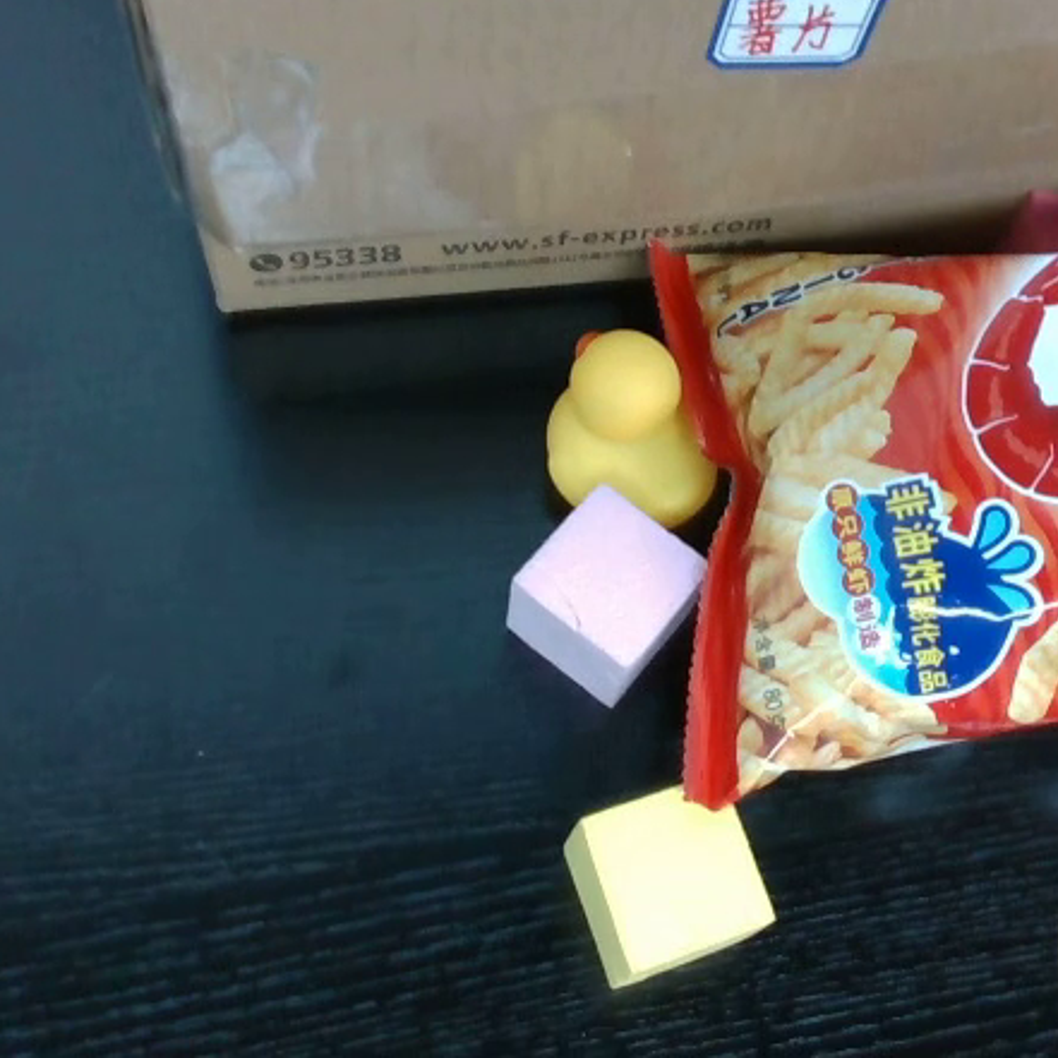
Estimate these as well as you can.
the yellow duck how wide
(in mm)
39
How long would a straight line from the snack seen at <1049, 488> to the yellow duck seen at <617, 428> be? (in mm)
114
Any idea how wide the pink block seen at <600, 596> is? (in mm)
39
